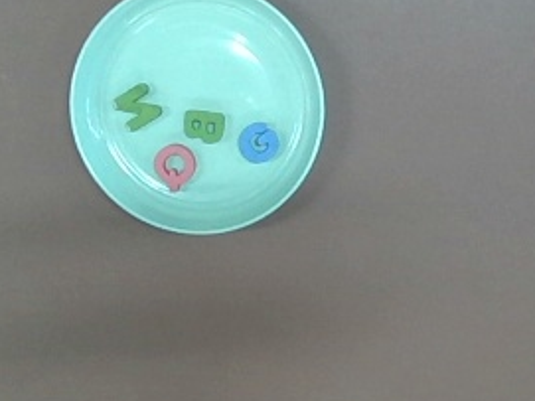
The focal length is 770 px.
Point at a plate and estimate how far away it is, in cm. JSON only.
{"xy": [198, 87], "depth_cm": 61.4}
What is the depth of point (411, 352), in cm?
65.9
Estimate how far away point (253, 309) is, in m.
0.65
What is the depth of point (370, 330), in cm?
65.6
